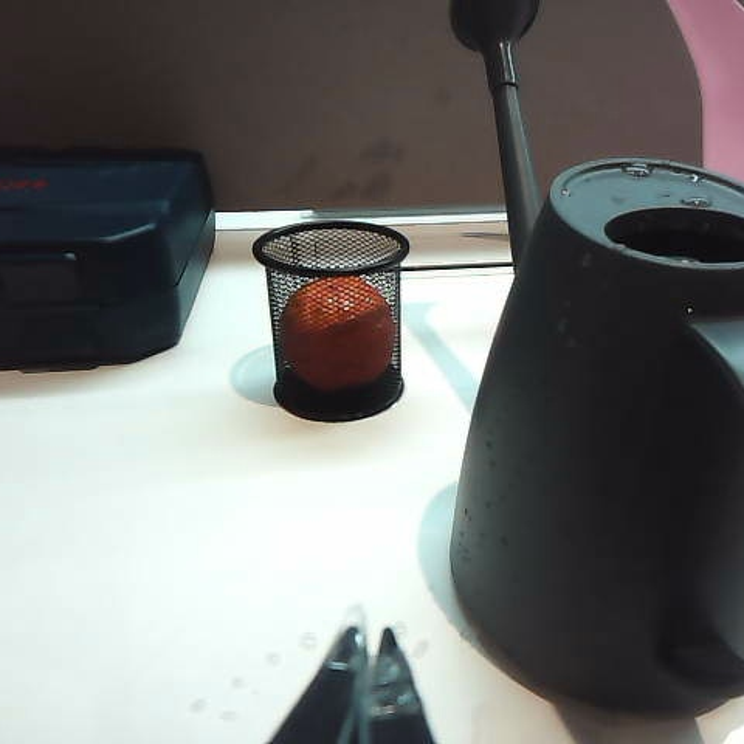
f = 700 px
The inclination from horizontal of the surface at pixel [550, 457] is 81°.
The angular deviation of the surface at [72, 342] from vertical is 4°.
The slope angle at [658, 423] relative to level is 79°.
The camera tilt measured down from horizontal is 30°.
